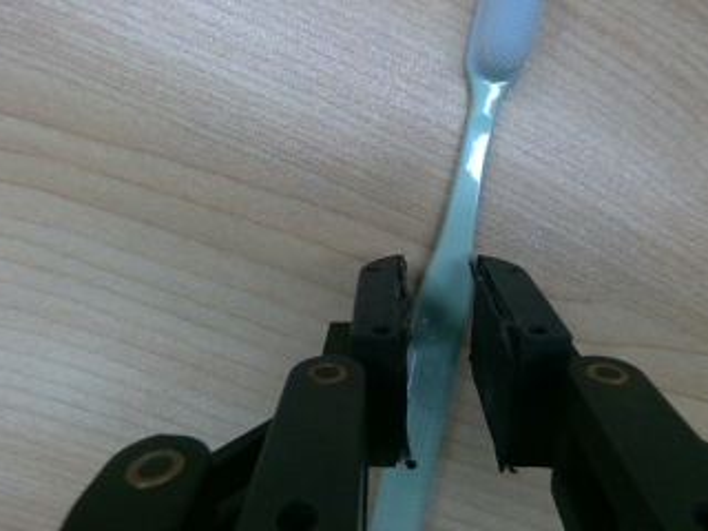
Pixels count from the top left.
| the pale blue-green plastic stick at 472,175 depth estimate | 108 millimetres |
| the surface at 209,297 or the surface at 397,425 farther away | the surface at 209,297 |
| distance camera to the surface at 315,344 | 120 millimetres |
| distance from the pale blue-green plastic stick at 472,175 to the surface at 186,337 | 79 millimetres |
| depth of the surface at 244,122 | 112 millimetres |
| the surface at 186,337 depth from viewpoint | 122 millimetres |
